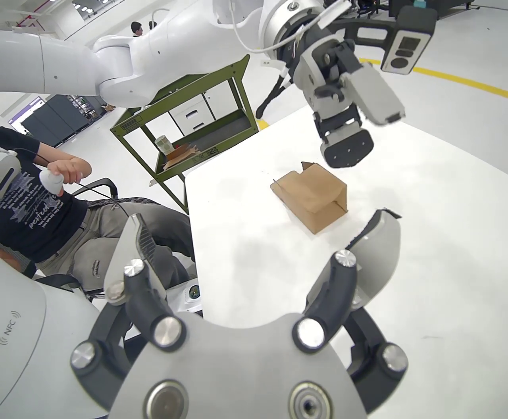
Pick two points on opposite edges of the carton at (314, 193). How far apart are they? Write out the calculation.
True size ≈ 12.6 cm
Edge pixels: (293, 171), (338, 218)
Apparent size = sqrt((338 - 293)^2 + (218 - 171)^2) = 65 px
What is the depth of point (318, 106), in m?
0.20
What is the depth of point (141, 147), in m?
2.65
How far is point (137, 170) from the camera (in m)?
2.24
